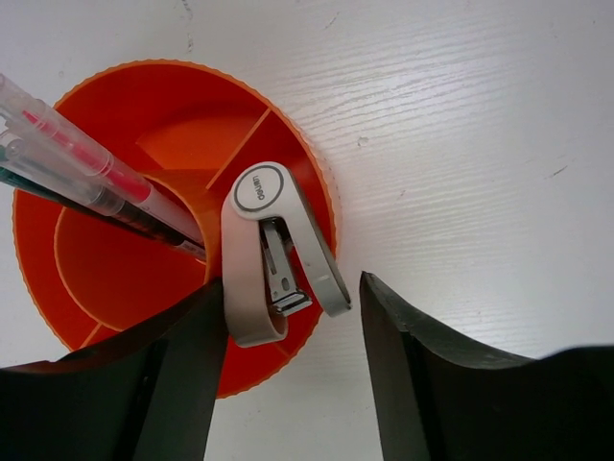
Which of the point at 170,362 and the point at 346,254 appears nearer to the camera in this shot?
the point at 170,362

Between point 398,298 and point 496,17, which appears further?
point 496,17

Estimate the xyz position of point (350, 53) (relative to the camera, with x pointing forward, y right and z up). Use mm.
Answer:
(227, 25, 108)

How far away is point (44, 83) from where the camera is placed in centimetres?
25.9

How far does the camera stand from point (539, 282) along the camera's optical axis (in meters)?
0.232

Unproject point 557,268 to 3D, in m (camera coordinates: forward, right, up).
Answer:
(0.229, 0.152, -0.021)

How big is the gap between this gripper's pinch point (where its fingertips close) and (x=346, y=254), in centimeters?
10.2

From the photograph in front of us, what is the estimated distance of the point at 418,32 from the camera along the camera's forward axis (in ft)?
0.722

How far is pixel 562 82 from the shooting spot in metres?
0.213

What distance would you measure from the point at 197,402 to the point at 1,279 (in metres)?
0.278

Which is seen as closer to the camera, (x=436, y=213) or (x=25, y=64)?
(x=436, y=213)

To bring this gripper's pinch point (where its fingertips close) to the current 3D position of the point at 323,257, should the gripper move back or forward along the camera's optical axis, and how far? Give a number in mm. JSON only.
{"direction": "back", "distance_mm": 25}

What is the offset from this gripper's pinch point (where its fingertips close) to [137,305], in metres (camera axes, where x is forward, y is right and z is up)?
(0.011, -0.068, -0.012)

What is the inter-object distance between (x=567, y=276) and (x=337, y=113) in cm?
17.2

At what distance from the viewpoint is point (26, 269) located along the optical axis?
6.83 inches

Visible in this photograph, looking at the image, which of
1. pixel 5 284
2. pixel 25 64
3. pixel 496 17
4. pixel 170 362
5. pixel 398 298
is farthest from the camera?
pixel 5 284

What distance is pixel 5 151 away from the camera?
0.092m

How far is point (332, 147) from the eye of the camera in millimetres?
237

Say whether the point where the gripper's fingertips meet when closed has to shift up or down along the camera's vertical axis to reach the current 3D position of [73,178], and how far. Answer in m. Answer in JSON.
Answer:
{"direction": "up", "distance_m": 0.035}

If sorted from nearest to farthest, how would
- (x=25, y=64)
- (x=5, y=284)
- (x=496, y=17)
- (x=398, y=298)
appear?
1. (x=398, y=298)
2. (x=496, y=17)
3. (x=25, y=64)
4. (x=5, y=284)

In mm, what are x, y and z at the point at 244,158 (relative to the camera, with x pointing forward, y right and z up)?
(155, -26, 30)

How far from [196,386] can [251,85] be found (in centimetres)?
19.2

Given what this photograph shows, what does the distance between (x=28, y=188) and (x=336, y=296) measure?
0.095 meters

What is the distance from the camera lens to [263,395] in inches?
10.68

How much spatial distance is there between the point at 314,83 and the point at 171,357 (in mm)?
194

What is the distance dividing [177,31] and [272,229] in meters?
0.182

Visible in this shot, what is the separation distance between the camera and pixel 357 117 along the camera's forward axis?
0.763 ft
